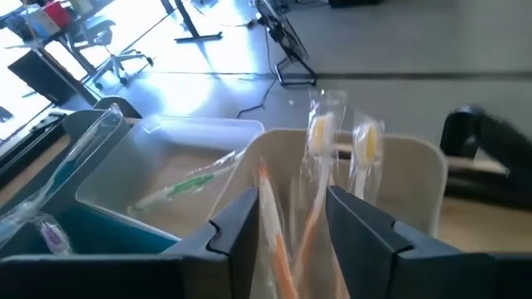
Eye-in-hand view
On which side, left or right, of the fingers is the pale bin located at (416, 178)?
(A) right
(B) left
A

